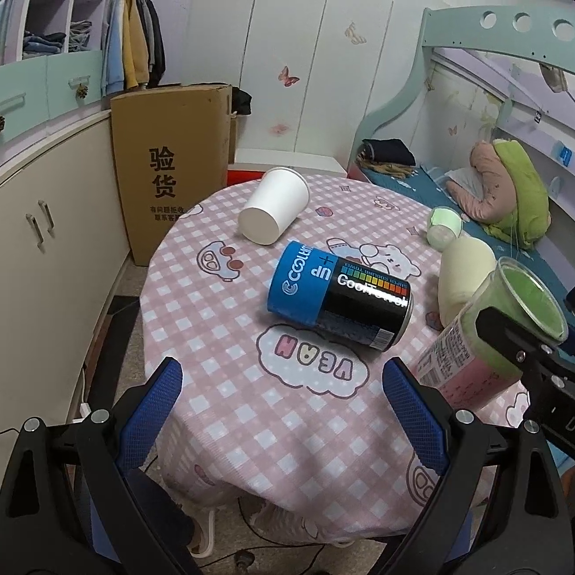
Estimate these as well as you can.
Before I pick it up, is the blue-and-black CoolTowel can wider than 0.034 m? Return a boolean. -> True
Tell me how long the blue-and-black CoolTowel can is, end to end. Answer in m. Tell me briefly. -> 0.108 m or so.
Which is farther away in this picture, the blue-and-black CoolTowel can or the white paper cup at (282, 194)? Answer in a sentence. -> It would be the white paper cup.
